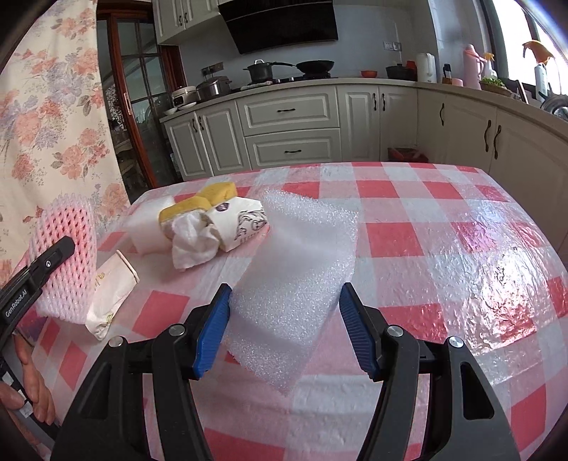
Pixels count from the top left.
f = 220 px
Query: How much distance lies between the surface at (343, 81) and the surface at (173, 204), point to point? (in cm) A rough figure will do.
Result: 143 cm
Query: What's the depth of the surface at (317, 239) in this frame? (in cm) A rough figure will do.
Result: 11 cm
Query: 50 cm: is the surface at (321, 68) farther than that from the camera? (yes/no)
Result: yes
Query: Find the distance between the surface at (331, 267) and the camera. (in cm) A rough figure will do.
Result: 11 cm
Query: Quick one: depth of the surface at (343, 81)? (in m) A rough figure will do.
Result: 1.17 m
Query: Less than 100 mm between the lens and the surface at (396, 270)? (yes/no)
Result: no
